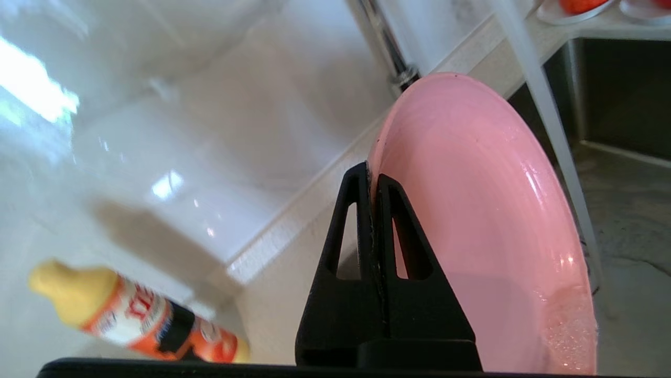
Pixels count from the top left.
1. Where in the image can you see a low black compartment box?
no low black compartment box visible
